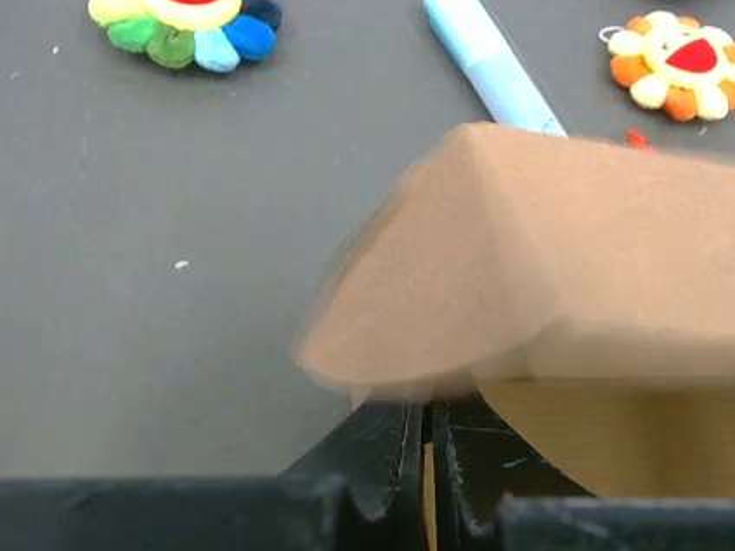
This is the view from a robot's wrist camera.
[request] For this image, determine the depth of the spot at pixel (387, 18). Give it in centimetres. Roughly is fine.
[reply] 30
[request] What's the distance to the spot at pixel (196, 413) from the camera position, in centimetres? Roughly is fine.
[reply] 20
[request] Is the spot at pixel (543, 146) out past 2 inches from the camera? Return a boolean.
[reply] true
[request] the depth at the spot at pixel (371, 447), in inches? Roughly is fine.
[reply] 4
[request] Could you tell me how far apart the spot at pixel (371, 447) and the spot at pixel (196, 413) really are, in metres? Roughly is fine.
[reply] 0.13
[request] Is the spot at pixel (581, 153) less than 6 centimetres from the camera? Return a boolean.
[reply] false
